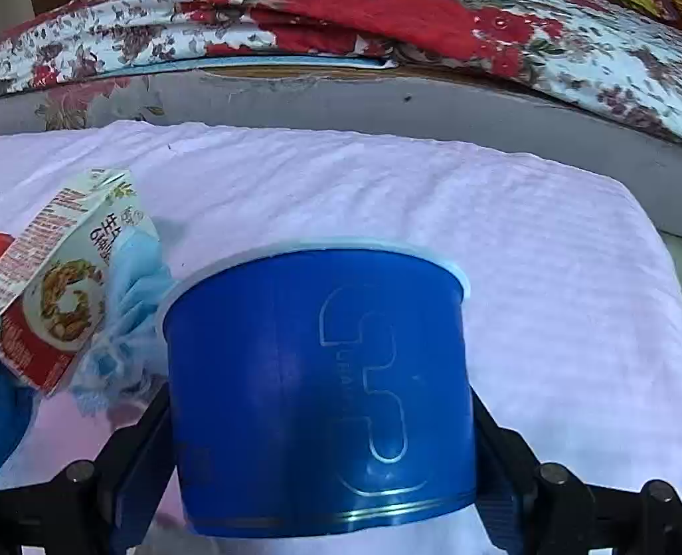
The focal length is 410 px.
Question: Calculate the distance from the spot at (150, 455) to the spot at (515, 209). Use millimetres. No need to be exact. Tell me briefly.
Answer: Approximately 220 mm.

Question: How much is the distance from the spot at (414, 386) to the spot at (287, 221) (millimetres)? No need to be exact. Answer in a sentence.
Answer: My estimate is 163 mm.

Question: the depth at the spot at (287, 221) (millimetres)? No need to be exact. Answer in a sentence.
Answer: I'd estimate 222 mm.

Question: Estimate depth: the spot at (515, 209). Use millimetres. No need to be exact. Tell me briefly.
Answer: Maybe 223 mm.

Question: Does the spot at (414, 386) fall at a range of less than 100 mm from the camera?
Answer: yes

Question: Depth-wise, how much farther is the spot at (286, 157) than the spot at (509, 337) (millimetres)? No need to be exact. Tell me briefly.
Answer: About 96 mm.

